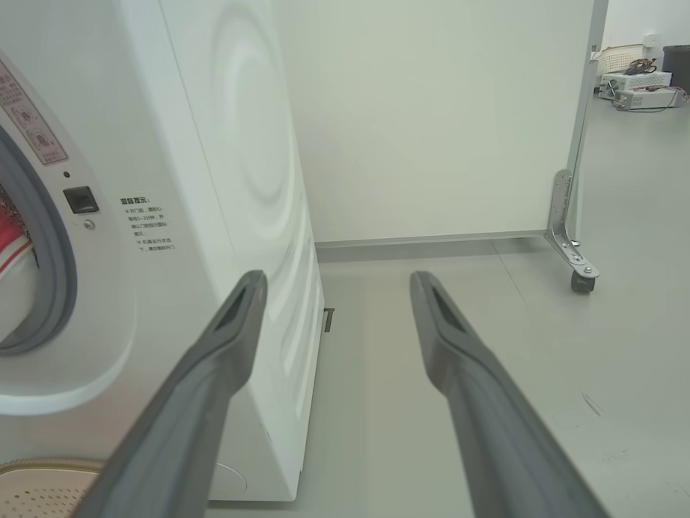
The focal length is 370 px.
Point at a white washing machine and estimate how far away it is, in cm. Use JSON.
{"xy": [139, 58], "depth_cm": 23.3}
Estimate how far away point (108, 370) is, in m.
0.40
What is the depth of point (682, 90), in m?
2.40
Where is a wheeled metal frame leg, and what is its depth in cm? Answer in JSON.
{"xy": [584, 275], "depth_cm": 79.8}
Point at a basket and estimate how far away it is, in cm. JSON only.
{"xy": [33, 489], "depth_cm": 49.2}
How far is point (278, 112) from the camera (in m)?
0.58
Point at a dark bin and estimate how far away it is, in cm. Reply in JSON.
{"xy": [685, 56], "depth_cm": 253.4}
